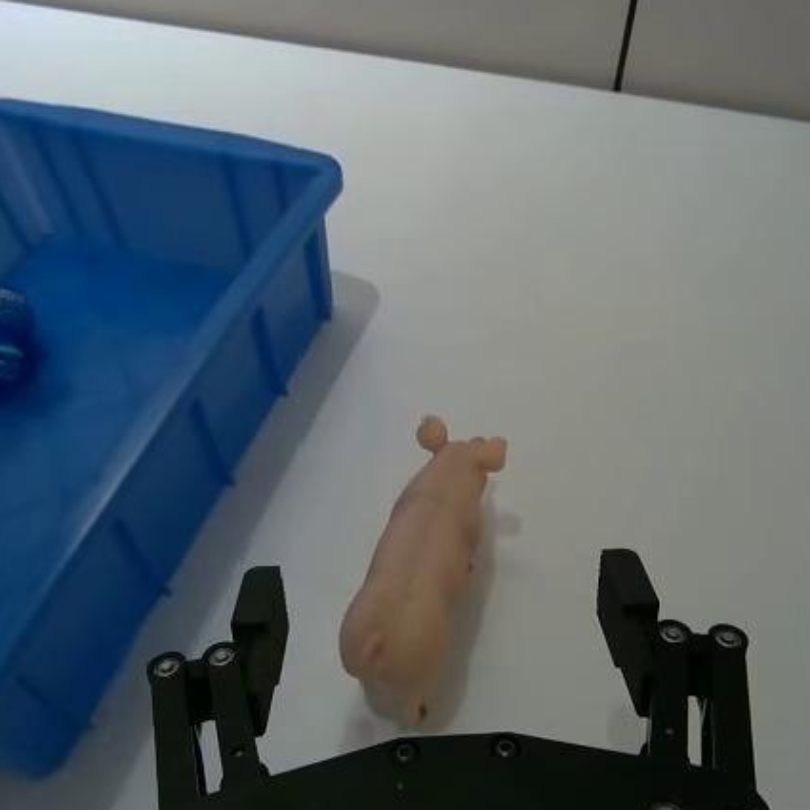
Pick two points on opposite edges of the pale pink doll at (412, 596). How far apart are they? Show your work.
Real span: about 9.0 cm
Opposite edges: (379, 711), (458, 438)
Span in the image = sqrt((458 - 379)^2 + (711 - 438)^2) = 284 px
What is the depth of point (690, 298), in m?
0.354
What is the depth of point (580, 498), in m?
0.284
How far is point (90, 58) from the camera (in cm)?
51.6
